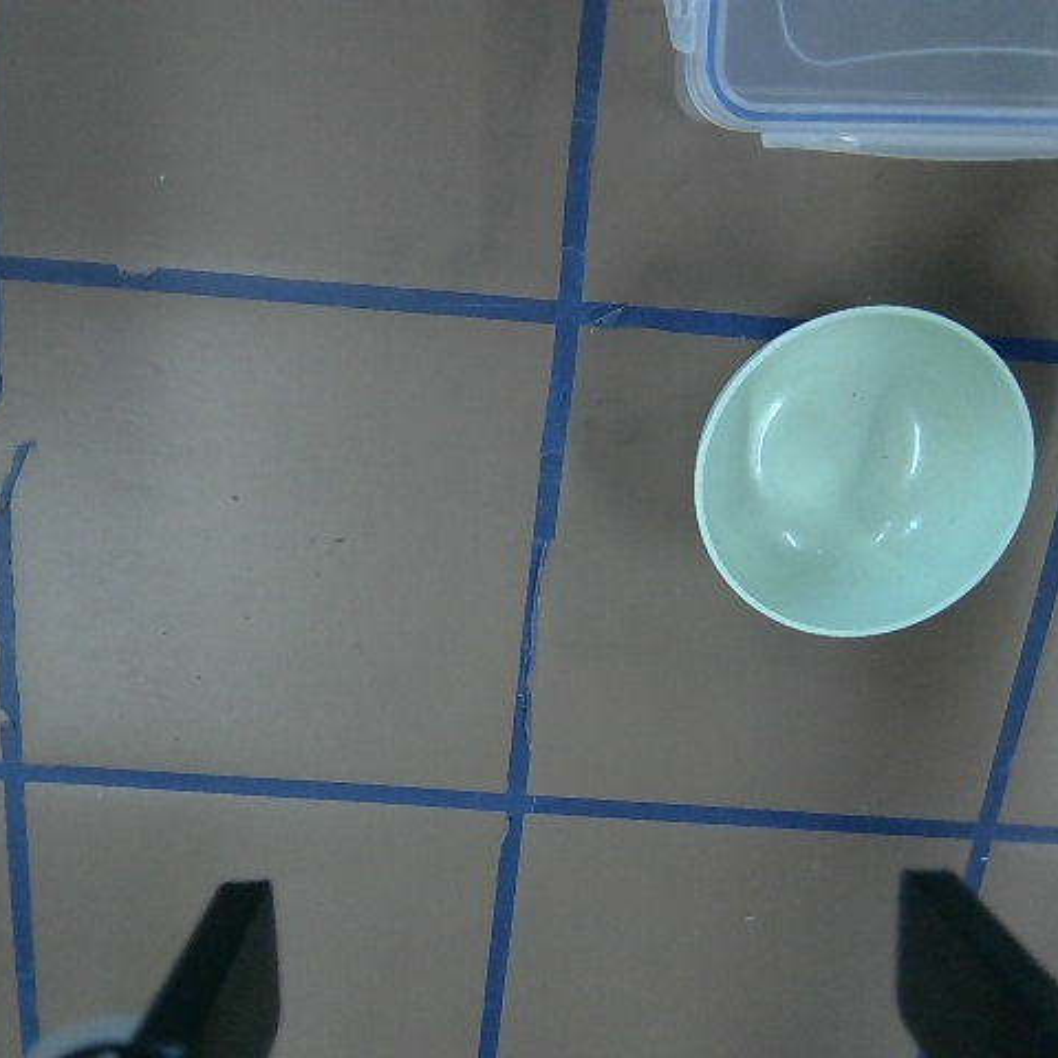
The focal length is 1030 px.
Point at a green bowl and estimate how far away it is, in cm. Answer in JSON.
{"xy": [865, 457], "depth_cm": 45.6}
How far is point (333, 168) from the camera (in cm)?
42.3
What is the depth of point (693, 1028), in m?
0.553
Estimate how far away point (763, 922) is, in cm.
53.4
